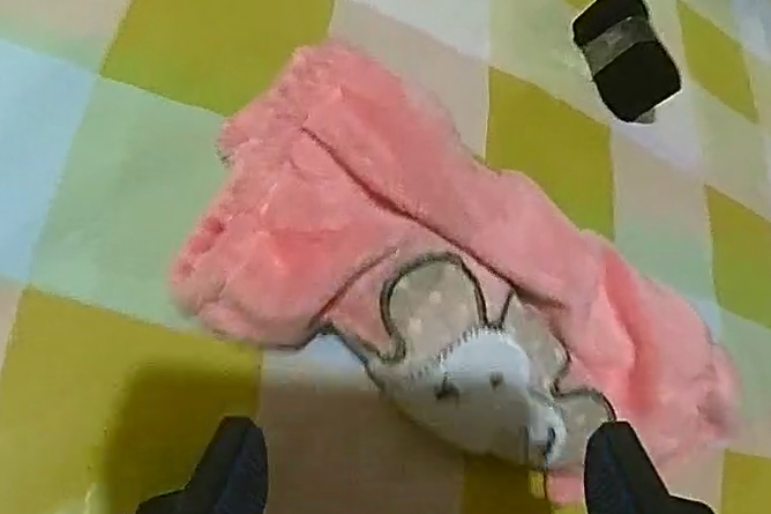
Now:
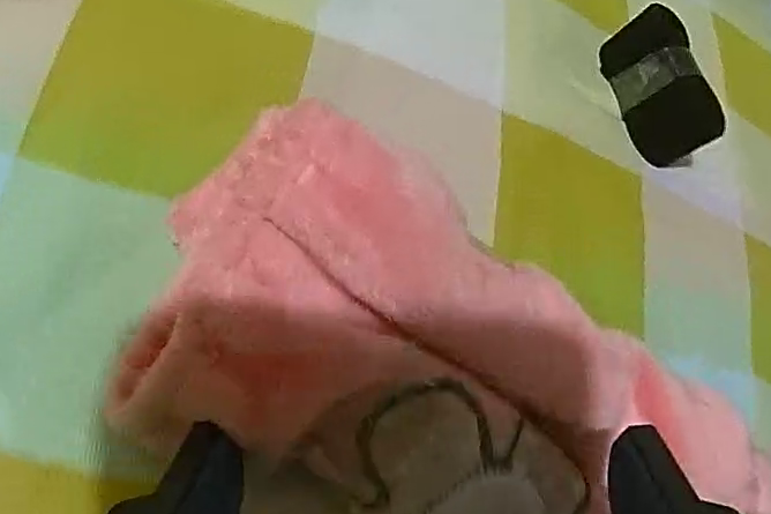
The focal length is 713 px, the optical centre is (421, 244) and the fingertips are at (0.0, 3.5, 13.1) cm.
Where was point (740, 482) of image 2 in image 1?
[700, 363]
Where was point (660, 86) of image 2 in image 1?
[624, 49]
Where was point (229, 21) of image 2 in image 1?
out of view
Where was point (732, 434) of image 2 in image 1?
[689, 322]
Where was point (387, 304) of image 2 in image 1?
[399, 194]
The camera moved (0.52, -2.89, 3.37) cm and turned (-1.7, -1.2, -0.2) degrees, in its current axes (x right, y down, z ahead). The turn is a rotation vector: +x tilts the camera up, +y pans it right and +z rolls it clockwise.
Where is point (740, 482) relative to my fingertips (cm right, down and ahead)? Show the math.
Match in image 1: (700, 363)
Lens distortion: too large to triangulate
Estimated depth ≈ 15.2 cm
Right of the camera ≈ 7.6 cm
Down from the camera ≈ 5.7 cm
Offset = (right, down, depth) − fingertips = (7.6, 5.7, 15.2) − (0.0, 3.5, 13.1) = (7.6, 2.2, 2.1) cm
If I closed now, would that point be between the fingertips? no
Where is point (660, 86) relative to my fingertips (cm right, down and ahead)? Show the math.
Match in image 1: (624, 49)
Lens distortion: significant, but it mostly cancels in the depth
Corrected for the turn = (624, 49) rotated by (1.7, 1.2, 0.2) degrees = (643, 26)
Shift in y = 26 − 86 = -60 px
Pixels from centre = 26 − 244 = -218 px
Depth = (focal length × move down − pixels from centre × move ahead) / shift = (713 × (-2.89) − (-218) × 3.37) / (-60) = (-2060.57 − (-734.66)) / (-60) = -1325.91 / (-60) = 22.1 cm
Right of the camera ≈ 7.8 cm
Down from the camera ≈ -5.2 cm
Offset = (right, down, depth) − fingertips = (7.8, -5.2, 22.1) − (0.0, 3.5, 13.1) = (7.8, -8.7, 9.0) cm
If I closed now, would that point be between the fingertips? no
